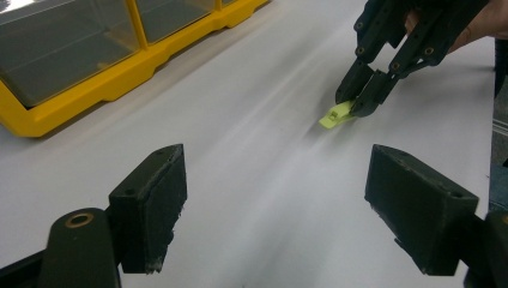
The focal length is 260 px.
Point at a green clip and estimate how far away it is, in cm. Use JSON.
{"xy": [337, 115], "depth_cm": 22.2}
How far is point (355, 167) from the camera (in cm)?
22.2
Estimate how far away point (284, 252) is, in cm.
17.5
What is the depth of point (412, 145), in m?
0.24
